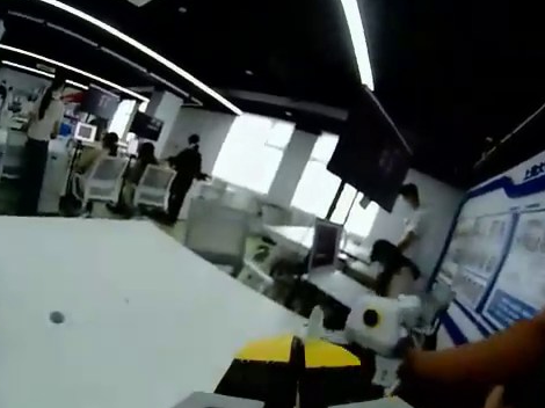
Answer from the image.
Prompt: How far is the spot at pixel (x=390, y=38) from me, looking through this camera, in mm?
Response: 1798 mm

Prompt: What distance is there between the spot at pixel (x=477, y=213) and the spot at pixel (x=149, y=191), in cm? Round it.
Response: 442 cm

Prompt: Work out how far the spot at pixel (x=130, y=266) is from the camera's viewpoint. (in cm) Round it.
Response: 69 cm

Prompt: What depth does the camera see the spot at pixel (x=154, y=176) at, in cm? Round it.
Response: 276 cm

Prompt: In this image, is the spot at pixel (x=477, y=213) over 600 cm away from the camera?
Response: nope

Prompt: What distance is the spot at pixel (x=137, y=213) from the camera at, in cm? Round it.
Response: 306 cm

